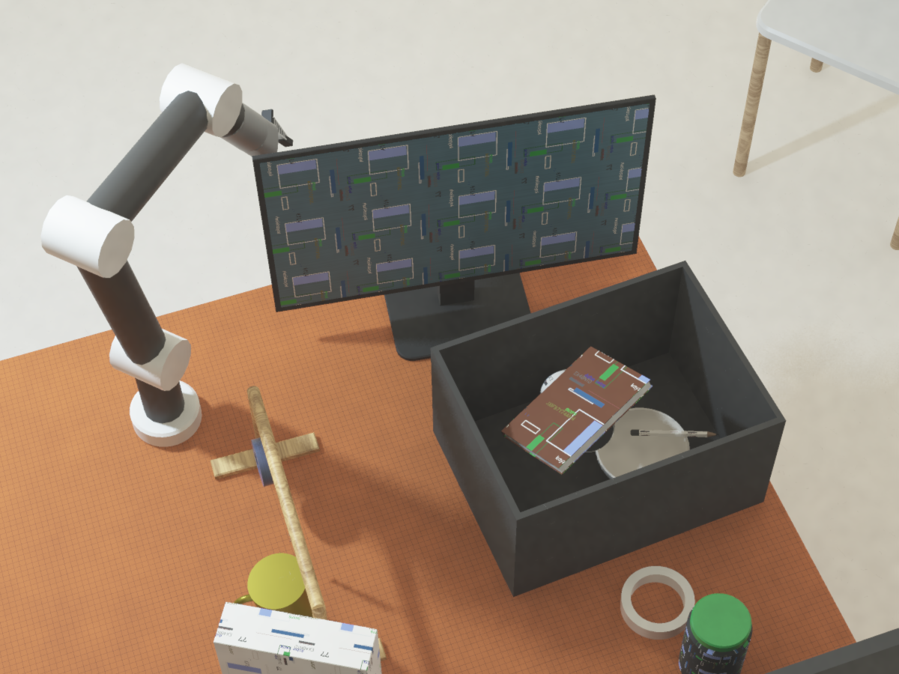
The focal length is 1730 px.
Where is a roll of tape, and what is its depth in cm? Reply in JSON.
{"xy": [664, 578], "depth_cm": 244.1}
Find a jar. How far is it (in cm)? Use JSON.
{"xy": [715, 636], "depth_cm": 225.4}
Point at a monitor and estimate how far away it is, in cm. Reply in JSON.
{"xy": [454, 215], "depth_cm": 253.8}
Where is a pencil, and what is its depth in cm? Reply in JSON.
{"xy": [671, 433], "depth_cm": 253.3}
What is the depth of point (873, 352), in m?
3.553
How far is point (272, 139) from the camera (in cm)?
256.9
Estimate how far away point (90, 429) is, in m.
2.613
